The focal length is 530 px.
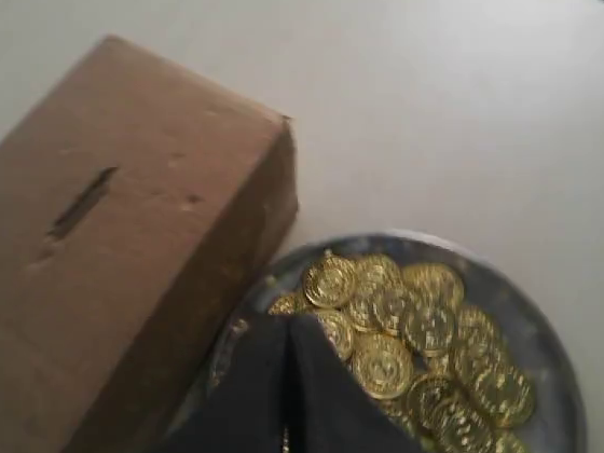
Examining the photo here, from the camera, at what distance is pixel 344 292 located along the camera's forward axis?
32.3cm

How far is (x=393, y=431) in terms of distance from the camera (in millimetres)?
75

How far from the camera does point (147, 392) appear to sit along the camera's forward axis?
26.3 centimetres

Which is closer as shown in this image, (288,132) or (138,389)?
(138,389)

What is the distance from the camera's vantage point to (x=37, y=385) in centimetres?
22.1

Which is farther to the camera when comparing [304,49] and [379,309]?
[304,49]

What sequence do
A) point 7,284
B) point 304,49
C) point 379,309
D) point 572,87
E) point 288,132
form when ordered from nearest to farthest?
1. point 7,284
2. point 288,132
3. point 379,309
4. point 572,87
5. point 304,49

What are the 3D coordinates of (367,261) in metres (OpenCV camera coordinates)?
(0.040, 0.022, 0.330)

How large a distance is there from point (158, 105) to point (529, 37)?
28.7 cm

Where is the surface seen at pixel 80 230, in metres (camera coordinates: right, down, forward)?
(-0.105, 0.002, 0.249)

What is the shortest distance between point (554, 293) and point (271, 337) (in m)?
0.265

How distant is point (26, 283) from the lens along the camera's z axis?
24.1 cm

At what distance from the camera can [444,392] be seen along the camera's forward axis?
296 millimetres

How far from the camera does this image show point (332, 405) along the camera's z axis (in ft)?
0.265

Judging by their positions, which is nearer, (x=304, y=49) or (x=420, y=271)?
(x=420, y=271)

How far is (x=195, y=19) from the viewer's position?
0.444m

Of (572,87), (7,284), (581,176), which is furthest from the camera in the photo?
(572,87)

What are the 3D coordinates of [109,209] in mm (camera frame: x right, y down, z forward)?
(-92, -8, 252)

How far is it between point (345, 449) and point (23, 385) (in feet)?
0.652

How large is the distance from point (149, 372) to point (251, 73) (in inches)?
9.80

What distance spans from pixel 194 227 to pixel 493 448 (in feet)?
0.628

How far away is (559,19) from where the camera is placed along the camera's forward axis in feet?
1.337

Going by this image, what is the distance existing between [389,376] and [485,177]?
14.8 centimetres
